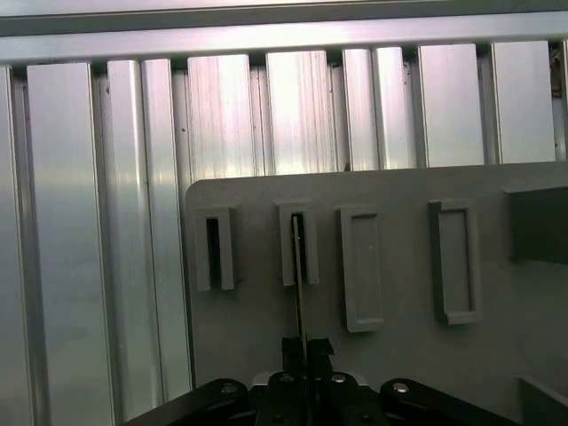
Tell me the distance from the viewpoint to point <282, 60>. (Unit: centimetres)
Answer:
18
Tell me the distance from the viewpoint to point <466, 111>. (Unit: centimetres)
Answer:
18
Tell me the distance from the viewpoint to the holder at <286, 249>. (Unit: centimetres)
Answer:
16
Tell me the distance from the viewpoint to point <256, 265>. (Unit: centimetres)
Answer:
17
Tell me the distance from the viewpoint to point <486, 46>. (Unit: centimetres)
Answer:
18
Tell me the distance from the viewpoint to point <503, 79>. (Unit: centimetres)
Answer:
18
